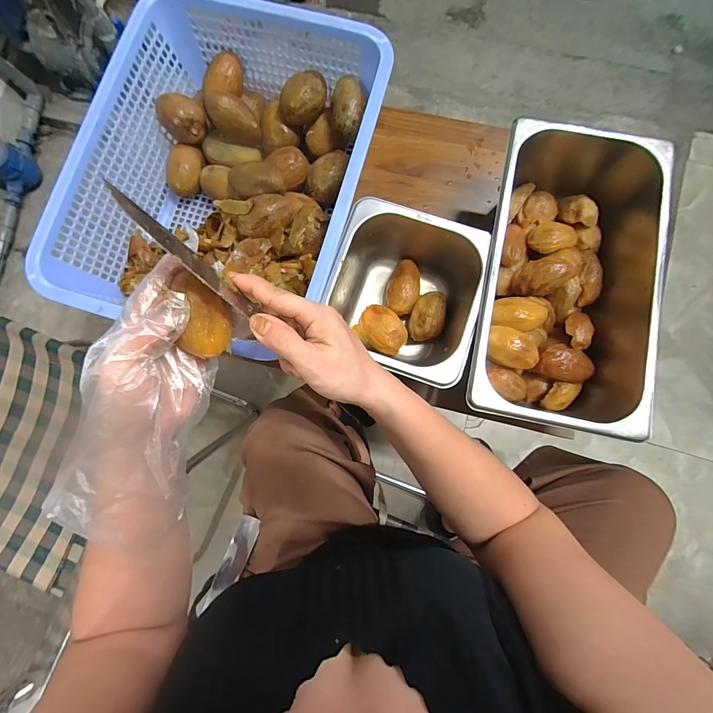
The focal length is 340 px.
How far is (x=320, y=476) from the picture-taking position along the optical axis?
1.425ft

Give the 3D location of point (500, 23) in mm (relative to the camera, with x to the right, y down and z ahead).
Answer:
(561, -1293, 1339)

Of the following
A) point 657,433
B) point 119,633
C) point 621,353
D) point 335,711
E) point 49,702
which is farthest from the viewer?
point 657,433

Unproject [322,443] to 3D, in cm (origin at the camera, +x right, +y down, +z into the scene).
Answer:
(-4.4, 11.4, 44.7)

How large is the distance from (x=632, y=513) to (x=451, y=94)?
114.2 cm

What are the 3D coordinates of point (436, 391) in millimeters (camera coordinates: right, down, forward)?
(101, 45, 434)

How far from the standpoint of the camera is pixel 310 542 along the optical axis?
42.7 cm

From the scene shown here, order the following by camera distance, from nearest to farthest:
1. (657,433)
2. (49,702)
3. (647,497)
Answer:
(49,702) < (647,497) < (657,433)

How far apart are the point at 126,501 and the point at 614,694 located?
304mm

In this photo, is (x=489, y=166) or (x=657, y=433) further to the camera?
(x=657, y=433)

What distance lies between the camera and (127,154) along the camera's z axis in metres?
0.41

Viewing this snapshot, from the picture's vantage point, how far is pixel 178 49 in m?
0.43

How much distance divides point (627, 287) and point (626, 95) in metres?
1.02

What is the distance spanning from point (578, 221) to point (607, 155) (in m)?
0.07

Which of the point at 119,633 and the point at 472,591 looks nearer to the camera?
the point at 472,591

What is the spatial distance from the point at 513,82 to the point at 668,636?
1.30m

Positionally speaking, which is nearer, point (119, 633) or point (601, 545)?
point (119, 633)

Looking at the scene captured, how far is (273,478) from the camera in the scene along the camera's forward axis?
41.5 centimetres

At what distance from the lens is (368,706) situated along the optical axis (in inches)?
7.18

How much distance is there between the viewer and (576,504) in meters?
0.43

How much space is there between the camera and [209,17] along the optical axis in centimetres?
40.3

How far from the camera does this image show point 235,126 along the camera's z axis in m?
0.41
